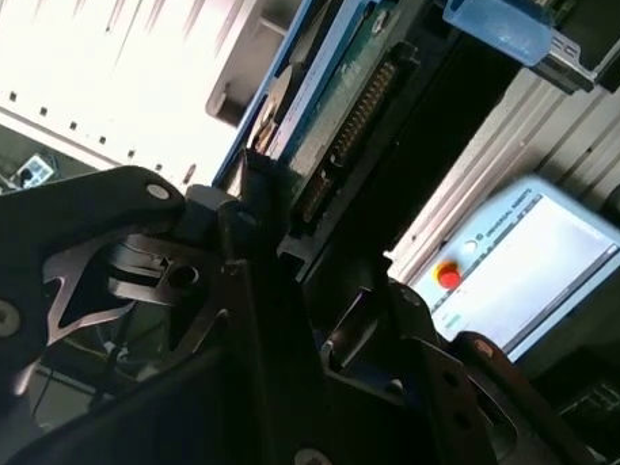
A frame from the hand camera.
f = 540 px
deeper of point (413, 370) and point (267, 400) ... point (413, 370)
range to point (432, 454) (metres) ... 0.081
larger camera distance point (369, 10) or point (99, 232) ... point (369, 10)
